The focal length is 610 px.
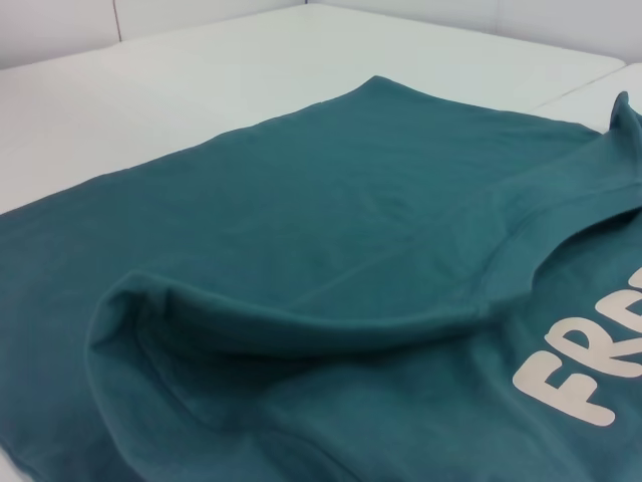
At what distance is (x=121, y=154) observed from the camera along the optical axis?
0.556 metres

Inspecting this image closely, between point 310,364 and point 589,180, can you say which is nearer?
point 310,364

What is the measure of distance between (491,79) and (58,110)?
0.488 m

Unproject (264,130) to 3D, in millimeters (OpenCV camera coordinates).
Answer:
(-49, -113, 597)

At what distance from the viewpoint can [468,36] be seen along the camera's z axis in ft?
2.967

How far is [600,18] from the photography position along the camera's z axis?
796 mm

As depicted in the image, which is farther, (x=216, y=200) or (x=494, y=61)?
(x=494, y=61)

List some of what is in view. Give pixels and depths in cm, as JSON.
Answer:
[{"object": "shirt", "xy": [302, 332], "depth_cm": 30.0}]

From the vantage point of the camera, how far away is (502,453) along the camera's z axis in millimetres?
260

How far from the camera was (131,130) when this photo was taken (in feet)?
1.997

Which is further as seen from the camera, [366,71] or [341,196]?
[366,71]

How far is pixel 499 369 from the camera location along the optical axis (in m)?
0.304

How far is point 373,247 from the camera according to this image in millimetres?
403

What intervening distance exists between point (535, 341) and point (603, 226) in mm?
141

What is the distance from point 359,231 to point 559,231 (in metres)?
0.131

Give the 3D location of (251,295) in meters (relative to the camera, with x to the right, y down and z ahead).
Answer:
(-0.037, 0.030, 0.361)

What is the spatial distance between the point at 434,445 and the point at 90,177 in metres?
0.375

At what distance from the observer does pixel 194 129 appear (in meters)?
0.607
